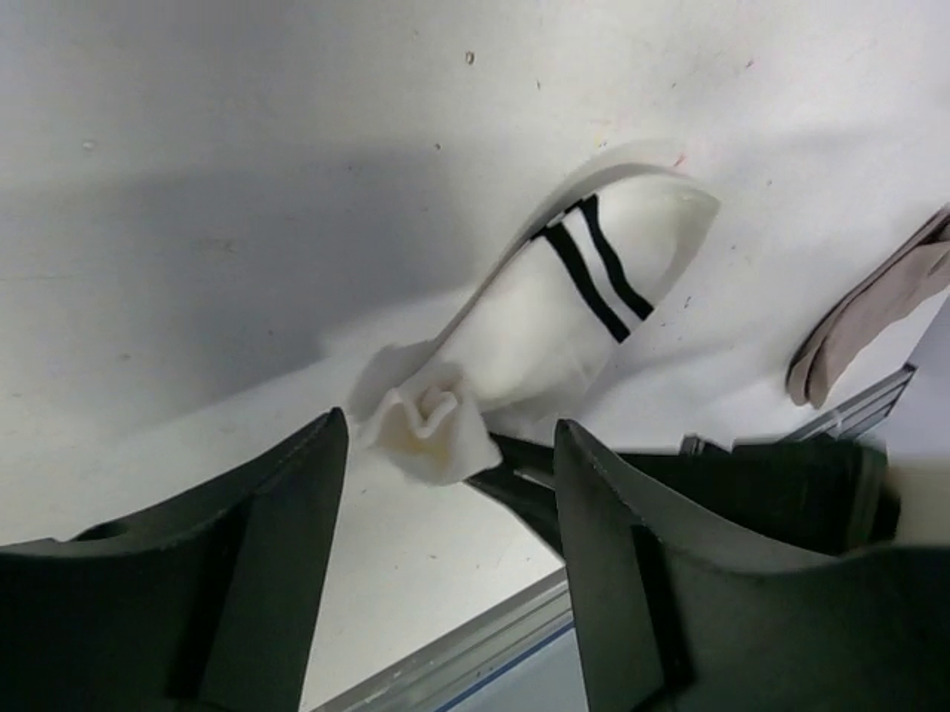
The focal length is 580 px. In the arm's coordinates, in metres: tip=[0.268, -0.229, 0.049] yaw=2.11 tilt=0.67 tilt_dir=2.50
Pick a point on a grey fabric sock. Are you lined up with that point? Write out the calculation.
Grey fabric sock: at (915, 273)
Where the gripper would land if it went straight down: (370, 348)
Offset right in the image ≈ 0.426 m
Offset up in the image ≈ -0.099 m, after correcting for the viewing angle (in raw pixels, the point is above the landing spot)
Image right, in the arm's axes = (cos(yaw), sin(yaw)) = (cos(2.11), sin(2.11)) = (-0.513, 0.858)
Image up, in the arm's axes = (-sin(yaw), cos(yaw)) = (-0.858, -0.513)
Move = offset right * image right + offset up * image up = 0.426 * (-0.513, 0.858) + (-0.099) * (-0.858, -0.513) = (-0.134, 0.416) m
Goal = tip + move = (0.268, -0.229) + (-0.134, 0.416) = (0.134, 0.187) m
Length of the move = sqrt((-0.134)^2 + 0.416^2) = 0.437 m
Lined up (within 0.02 m)? 0.437 >= 0.02, so no
